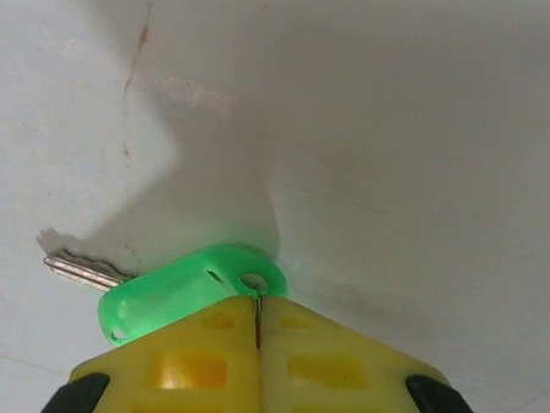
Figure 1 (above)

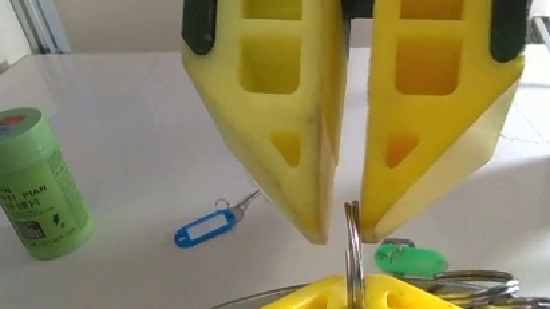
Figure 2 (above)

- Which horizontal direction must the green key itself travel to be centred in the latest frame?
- Left
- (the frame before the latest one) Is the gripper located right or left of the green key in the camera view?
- Right
